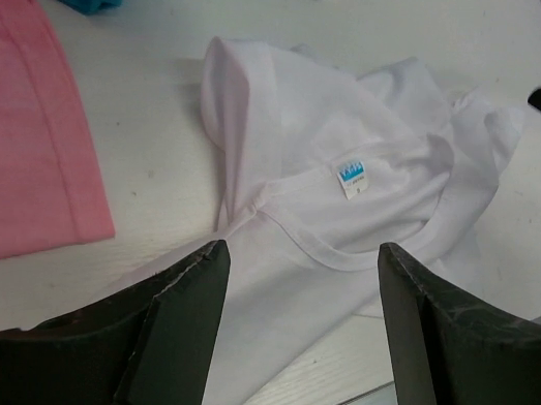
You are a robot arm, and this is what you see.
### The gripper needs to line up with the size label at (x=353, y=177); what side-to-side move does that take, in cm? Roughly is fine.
From here, 3 centimeters to the right.

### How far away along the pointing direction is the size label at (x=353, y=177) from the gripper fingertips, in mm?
Still 154 millimeters.

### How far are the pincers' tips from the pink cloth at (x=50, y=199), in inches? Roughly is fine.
8 inches away.

